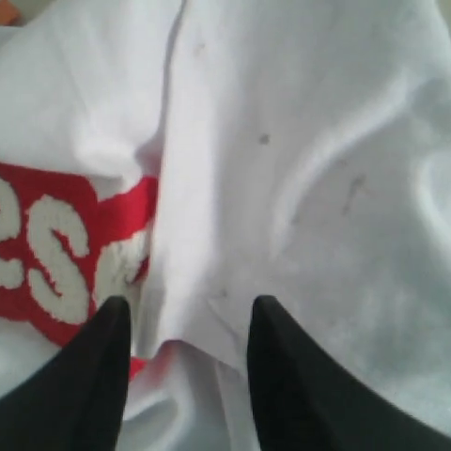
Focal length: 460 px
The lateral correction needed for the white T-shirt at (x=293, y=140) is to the right.
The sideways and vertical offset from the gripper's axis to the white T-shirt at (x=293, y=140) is 3.4 cm right and 3.9 cm up.
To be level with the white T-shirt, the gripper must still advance 4.7 cm.
